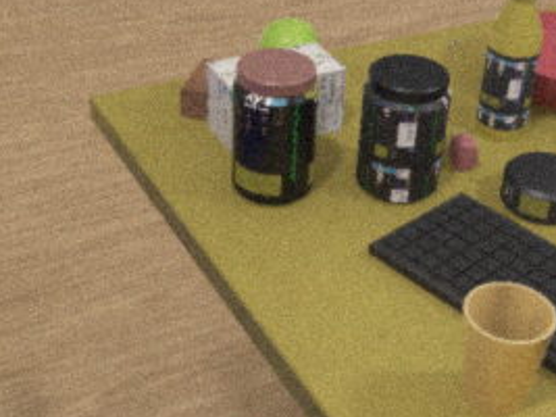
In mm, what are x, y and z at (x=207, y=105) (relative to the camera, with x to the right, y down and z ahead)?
(-72, -107, 1076)

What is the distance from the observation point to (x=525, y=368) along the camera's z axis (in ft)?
2.37

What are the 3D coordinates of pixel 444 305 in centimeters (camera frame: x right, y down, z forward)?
(14.1, 8.2, 86.2)

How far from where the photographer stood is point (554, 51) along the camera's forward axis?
1229 millimetres

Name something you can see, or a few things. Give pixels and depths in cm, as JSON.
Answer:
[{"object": "jar", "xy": [402, 128], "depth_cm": 93.0}, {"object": "can", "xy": [546, 188], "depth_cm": 95.1}]

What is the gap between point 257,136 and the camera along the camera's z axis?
0.93 meters

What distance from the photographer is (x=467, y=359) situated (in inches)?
29.24

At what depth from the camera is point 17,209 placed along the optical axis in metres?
2.32

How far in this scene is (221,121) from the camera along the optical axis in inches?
41.38

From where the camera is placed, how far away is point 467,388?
2.490ft

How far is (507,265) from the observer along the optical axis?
887 millimetres

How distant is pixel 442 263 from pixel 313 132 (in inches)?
6.78
